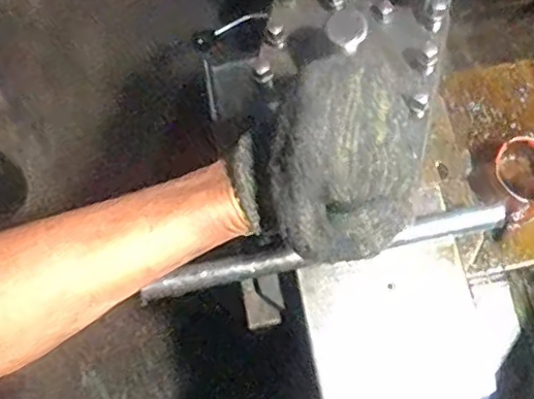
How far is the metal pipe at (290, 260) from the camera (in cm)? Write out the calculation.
Edges: (142, 289), (505, 210)
True size ≈ 30.6 cm
Size in pixels = √((505 − 142)² + (289 − 210)²) = 371 px
Focal length ≈ 620 px
Depth = focal length × true size ÷ size in pixels = 620 × 30.6 ÷ 371 = 51.1 cm
